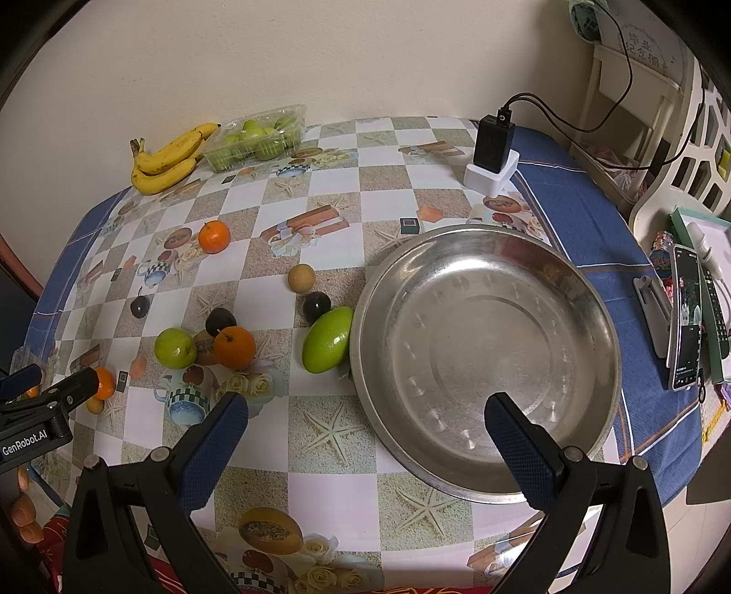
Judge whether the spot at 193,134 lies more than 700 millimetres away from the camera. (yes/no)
no

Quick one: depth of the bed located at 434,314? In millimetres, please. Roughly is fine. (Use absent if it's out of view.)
absent

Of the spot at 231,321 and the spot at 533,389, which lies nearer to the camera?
the spot at 533,389

